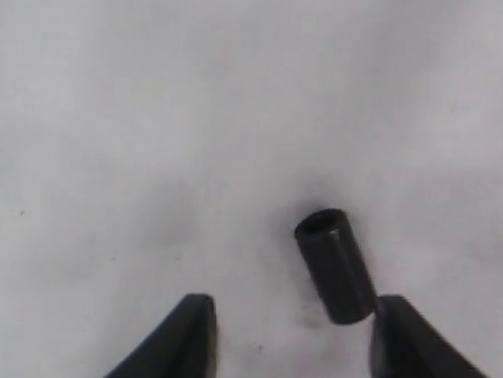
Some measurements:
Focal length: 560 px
The maximum extent of the short black sleeve @ column 337, row 265 is roughly 3.6cm.
Side to side, the width of the short black sleeve @ column 337, row 265 is about 1.7cm.
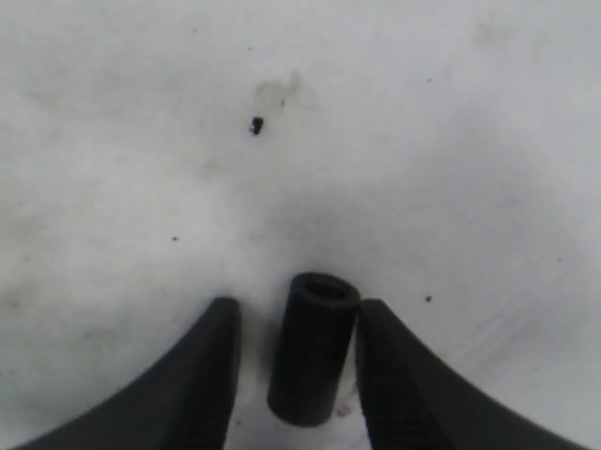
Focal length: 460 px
The maximum extent of the upright black sleeve @ column 315, row 346 is roughly 3.9cm.
Side to side, the width of the upright black sleeve @ column 315, row 346 is about 1.8cm.
